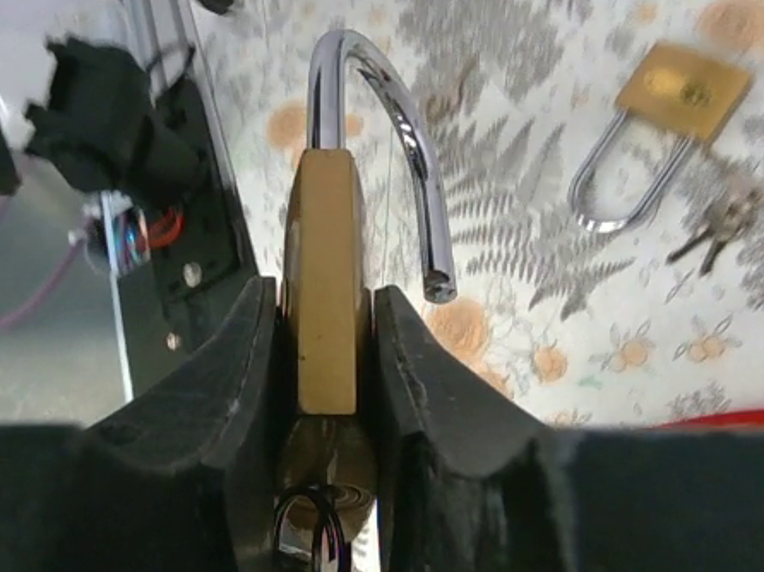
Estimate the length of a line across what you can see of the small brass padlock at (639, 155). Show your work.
Real size ≈ 11.5 cm
Endpoints: (589, 230), (708, 56)
Size in pixels = √((708 − 589)² + (230 − 56)²) = 211 px
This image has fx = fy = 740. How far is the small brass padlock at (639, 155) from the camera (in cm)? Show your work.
Depth = focal length × real size ÷ size in pixels = 740 × 11.5 ÷ 211 = 40.3 cm
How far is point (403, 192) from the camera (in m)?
0.49
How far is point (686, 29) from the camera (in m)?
0.43
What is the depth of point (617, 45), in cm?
45.2
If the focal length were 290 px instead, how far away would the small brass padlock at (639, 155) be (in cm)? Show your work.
Depth = focal length × real size ÷ size in pixels = 290 × 11.5 ÷ 211 = 15.8 cm
